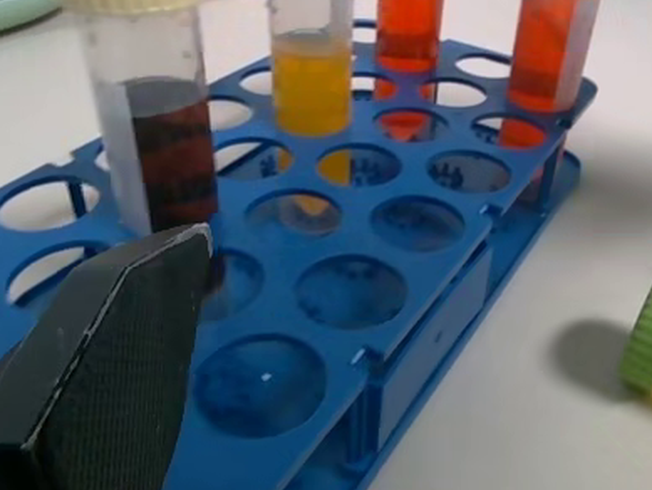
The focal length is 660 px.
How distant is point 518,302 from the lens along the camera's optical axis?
0.740 feet

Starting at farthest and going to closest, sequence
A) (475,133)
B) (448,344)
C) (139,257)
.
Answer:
(475,133) → (448,344) → (139,257)

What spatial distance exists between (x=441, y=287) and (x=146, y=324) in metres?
0.102

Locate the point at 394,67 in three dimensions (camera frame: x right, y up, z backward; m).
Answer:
(0.029, 0.075, -0.275)

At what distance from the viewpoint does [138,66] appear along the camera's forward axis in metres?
0.156

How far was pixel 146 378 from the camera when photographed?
7.9cm

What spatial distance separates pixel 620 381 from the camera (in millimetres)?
197

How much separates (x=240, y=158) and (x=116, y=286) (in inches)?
6.40

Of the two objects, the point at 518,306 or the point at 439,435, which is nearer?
the point at 439,435

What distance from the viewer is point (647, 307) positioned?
0.182 metres

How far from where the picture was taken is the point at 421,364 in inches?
7.00

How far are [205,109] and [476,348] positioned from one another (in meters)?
0.109

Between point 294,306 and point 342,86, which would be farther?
point 342,86

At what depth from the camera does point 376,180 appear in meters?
0.224

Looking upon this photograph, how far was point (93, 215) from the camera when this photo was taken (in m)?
0.191

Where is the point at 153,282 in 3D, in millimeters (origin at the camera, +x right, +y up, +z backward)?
(-20, -4, -81)

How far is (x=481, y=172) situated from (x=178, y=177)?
101mm

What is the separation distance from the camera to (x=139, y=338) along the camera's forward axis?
77mm

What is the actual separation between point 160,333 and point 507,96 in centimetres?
20.7

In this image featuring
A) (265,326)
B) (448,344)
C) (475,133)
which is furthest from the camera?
(475,133)

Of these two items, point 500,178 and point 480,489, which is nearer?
point 480,489

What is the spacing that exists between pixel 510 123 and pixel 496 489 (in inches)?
5.33

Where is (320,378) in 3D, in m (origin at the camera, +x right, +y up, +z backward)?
(-0.001, -0.028, -0.146)
